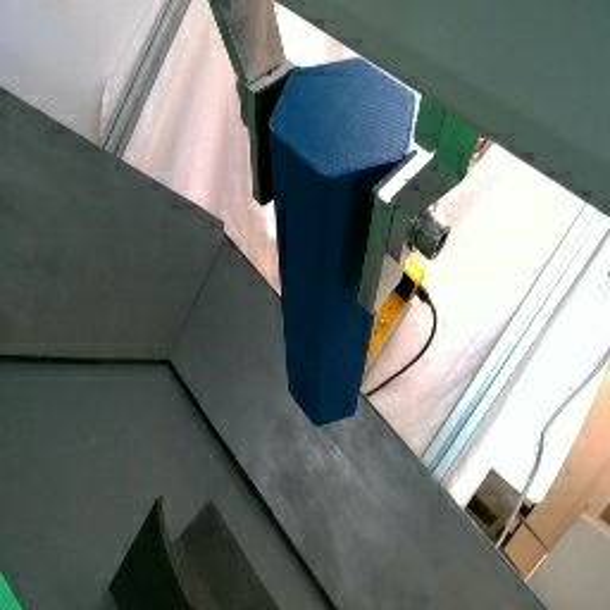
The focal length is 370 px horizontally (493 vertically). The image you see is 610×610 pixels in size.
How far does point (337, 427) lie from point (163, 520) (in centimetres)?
31.9

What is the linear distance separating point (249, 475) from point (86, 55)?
2.832 feet

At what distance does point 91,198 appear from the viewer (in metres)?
0.463

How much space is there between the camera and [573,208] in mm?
589

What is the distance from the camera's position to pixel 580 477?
161.3 centimetres

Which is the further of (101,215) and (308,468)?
(308,468)

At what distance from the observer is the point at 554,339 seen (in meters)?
0.562

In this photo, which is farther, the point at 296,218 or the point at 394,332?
the point at 394,332

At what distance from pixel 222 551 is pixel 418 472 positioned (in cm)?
30.8

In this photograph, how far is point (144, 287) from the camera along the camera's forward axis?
535mm

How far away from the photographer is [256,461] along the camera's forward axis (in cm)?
51.7

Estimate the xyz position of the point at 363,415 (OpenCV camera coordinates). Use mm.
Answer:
(101, 125, 575)

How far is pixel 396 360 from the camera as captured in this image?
672 mm

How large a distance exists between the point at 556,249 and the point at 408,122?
23.35 inches

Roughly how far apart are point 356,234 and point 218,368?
1.558 feet

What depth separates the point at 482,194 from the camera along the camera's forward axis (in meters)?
0.643

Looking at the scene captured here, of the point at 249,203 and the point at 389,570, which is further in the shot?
the point at 249,203

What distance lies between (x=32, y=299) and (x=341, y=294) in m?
0.386

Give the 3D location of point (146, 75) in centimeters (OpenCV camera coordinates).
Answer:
(-38.4, -44.3, 93.9)

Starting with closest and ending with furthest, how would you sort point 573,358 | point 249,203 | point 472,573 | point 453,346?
1. point 472,573
2. point 573,358
3. point 453,346
4. point 249,203

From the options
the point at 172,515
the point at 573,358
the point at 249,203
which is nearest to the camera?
the point at 172,515

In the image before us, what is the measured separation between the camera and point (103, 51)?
0.923m

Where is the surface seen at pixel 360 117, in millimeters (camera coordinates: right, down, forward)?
(21, -48, 126)
